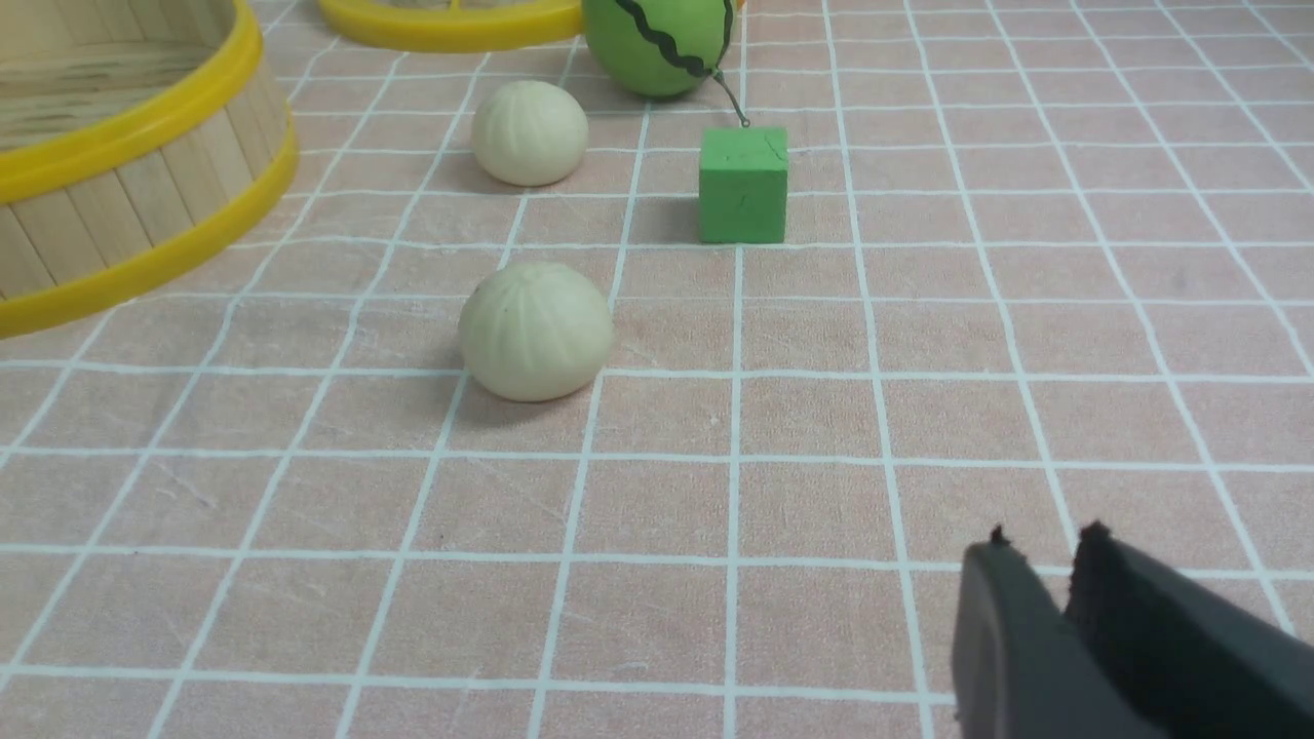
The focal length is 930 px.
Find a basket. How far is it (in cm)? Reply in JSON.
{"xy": [148, 137], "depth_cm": 36.6}
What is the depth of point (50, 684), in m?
0.259
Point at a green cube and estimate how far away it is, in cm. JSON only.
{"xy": [745, 152], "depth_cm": 38.6}
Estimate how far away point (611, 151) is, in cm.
46.3
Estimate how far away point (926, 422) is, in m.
0.315
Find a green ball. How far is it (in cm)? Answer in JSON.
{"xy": [659, 39], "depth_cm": 45.0}
